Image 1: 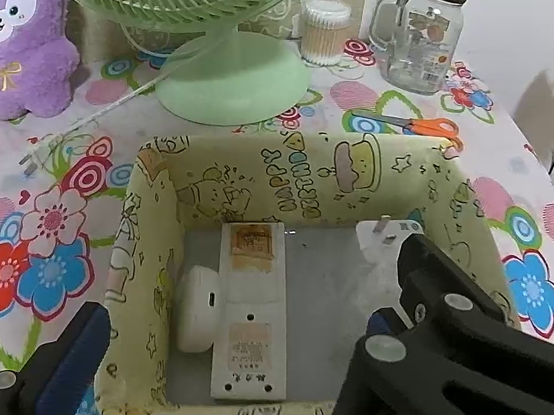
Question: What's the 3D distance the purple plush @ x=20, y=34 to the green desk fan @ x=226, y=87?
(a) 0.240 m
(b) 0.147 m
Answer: a

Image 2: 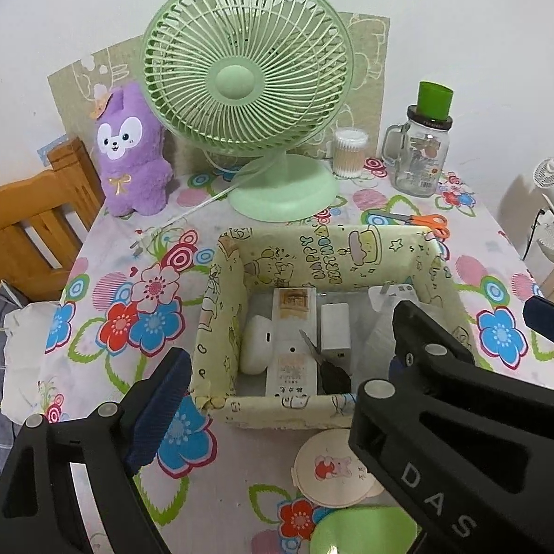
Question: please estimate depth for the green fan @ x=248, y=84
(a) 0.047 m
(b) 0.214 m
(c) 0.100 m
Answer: b

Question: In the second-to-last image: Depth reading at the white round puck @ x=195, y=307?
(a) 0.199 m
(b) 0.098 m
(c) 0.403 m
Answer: a

